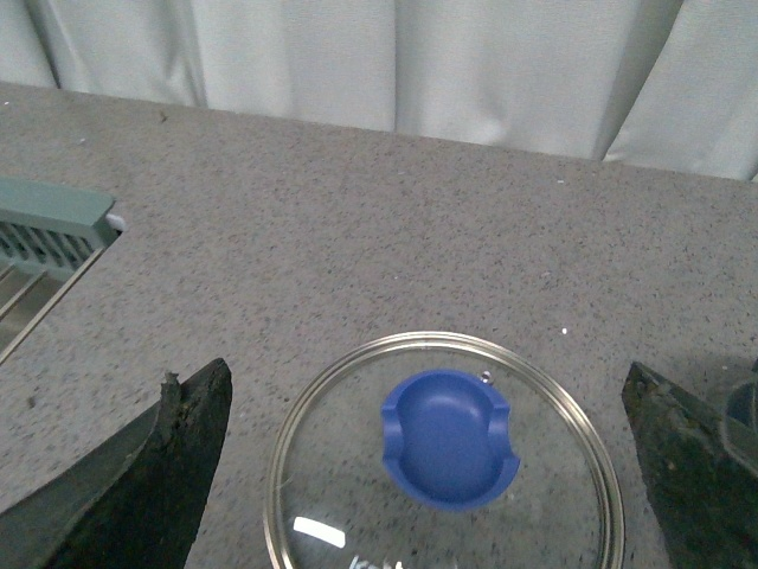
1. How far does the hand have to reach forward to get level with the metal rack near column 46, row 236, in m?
0.277 meters more.
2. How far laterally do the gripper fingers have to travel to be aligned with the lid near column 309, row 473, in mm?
I'd say 44 millimeters to the left.
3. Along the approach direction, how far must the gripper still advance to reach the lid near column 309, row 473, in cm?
Still 7.7 centimeters.
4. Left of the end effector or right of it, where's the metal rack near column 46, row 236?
That's left.
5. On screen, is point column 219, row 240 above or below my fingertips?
Point column 219, row 240 appears above the fingertips in the photo.
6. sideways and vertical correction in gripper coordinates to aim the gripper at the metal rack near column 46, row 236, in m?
It's 0.281 meters to the left and 0.085 meters down in the gripper's frame.
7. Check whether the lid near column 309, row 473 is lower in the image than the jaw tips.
Yes.
